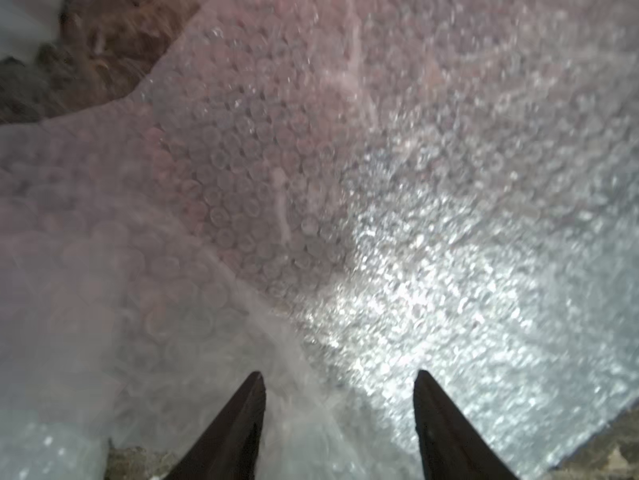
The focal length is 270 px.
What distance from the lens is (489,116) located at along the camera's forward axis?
0.13m

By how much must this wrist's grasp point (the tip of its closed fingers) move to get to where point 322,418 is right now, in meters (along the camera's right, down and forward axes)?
(-0.005, 0.052, 0.067)

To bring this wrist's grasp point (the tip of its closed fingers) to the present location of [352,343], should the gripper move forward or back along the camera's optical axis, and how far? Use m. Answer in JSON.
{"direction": "forward", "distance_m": 0.059}

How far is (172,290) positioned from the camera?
0.515ft

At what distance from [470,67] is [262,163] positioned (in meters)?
0.12

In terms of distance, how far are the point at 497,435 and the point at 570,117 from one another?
17.4 cm

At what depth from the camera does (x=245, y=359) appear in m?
0.16

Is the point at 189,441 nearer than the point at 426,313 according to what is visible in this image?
No

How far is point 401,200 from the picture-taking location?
0.14m

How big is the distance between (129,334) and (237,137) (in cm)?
12.2

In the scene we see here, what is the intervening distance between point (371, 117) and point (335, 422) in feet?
0.54

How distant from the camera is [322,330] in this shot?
155mm

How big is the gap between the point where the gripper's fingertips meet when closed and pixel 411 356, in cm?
7.6

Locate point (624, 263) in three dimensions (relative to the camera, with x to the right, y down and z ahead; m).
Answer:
(0.169, 0.012, 0.137)

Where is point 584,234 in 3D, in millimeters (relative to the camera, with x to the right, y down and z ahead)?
(145, -3, 136)

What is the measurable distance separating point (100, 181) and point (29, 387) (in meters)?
0.12

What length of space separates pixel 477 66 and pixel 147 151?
174 millimetres

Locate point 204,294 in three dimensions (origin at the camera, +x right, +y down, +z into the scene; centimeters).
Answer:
(-6.4, 2.8, 15.6)

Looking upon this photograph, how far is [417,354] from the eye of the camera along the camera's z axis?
0.503 feet

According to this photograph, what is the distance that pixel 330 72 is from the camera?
13.3cm

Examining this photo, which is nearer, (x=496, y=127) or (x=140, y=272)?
(x=496, y=127)

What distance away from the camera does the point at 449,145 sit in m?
0.14

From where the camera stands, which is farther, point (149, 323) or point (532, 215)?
point (149, 323)

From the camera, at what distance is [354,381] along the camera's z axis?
158 millimetres

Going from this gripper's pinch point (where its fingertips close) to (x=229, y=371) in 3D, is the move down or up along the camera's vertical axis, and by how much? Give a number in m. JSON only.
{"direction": "down", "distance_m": 0.023}
